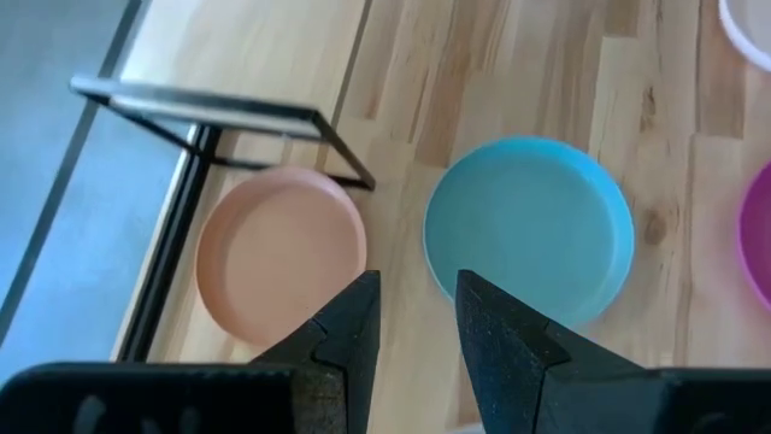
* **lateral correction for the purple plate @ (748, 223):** right
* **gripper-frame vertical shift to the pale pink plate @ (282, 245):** down: 113 mm
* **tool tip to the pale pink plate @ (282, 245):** 334 mm
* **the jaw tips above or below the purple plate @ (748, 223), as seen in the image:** below
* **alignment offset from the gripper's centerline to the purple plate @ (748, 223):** right: 301 mm, down: 61 mm
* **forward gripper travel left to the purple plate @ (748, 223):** 217 mm
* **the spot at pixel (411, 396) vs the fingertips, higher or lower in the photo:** lower
